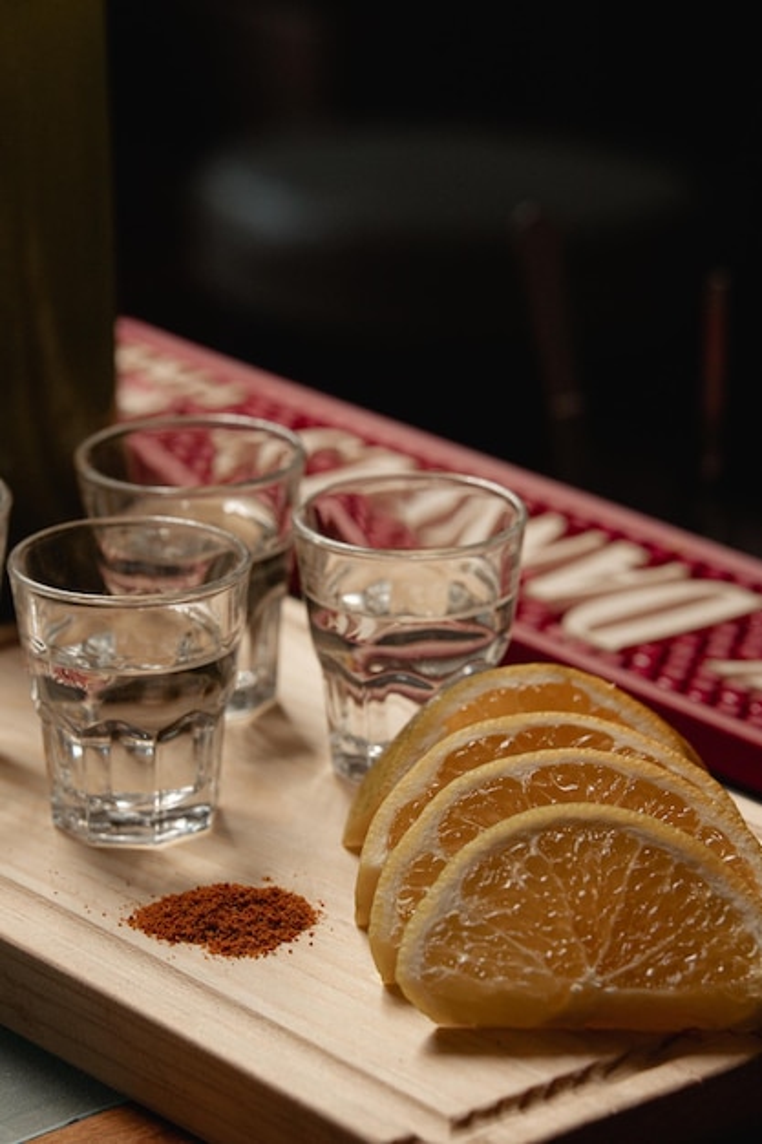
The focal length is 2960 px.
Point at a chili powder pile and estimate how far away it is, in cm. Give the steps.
Pixel: (227, 918)
Endpoints: (127, 920), (318, 916)
Size in the image = √((318 - 127)² + (920 - 916)²) = 191 px
Physical size ≈ 3.6 cm
Distance = focal length · physical size / size in the image = 2960 · 3.6 / 191 = 55.8 cm
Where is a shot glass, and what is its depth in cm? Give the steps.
Pixel: (132, 667)
Endpoints: (128, 518), (136, 843)
Size in the image = √((136 - 128)² + (843 - 518)²) = 325 px
Physical size ≈ 6.5 cm
Distance = focal length · physical size / size in the image = 2960 · 6.5 / 325 = 59.2 cm
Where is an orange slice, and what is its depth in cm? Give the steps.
Pixel: (492, 704)
Endpoints: (364, 777), (627, 693)
Size in the image = √((627 - 364)² + (777 - 693)²) = 276 px
Physical size ≈ 5.3 cm
Distance = focal length · physical size / size in the image = 2960 · 5.3 / 276 = 56.8 cm
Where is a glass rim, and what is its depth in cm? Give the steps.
Pixel: (397, 485)
Endpoints: (291, 518), (527, 510)
Size in the image = √((527 - 291)² + (518 - 510)²) = 236 px
Physical size ≈ 5.0 cm
Distance = focal length · physical size / size in the image = 2960 · 5.0 / 236 = 62.7 cm
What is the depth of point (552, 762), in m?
0.54
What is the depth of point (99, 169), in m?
0.67
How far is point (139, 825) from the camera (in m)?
0.59
